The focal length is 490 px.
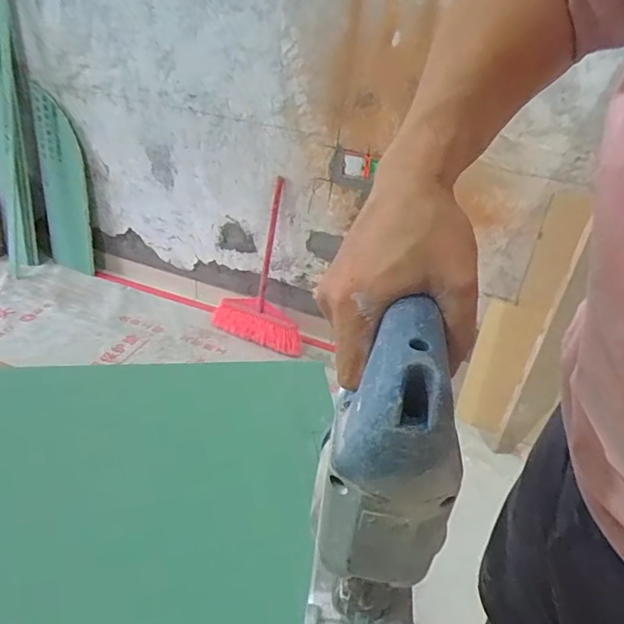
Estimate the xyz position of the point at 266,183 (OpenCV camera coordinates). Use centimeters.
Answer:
(-14.1, -39.9, 154.0)

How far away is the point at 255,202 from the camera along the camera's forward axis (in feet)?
5.19

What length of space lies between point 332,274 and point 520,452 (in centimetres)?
136.1

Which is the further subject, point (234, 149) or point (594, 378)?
point (234, 149)

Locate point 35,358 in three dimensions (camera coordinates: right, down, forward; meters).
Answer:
(-0.827, 0.140, 1.481)

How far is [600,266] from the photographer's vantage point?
27.2cm

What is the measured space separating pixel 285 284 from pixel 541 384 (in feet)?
2.81

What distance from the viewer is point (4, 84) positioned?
164.1cm

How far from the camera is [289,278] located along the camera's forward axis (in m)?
1.69

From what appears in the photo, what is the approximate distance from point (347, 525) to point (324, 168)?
4.342ft

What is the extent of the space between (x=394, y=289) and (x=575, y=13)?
0.22 metres

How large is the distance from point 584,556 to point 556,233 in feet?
3.45

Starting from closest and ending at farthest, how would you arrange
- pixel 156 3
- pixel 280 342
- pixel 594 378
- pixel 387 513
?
1. pixel 387 513
2. pixel 594 378
3. pixel 156 3
4. pixel 280 342

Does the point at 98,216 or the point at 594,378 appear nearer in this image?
the point at 594,378

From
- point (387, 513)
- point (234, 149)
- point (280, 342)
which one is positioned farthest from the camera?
point (280, 342)

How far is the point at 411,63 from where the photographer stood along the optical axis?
1336 mm

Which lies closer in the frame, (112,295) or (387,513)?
(387,513)

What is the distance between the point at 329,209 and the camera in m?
1.50

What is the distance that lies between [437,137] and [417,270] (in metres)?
0.09

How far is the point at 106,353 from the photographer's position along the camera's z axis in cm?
159.2

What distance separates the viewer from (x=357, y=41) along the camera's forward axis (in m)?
1.28

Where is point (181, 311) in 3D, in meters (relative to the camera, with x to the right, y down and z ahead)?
(-0.476, -0.001, 1.802)

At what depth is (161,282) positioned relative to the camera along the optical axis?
1852 mm
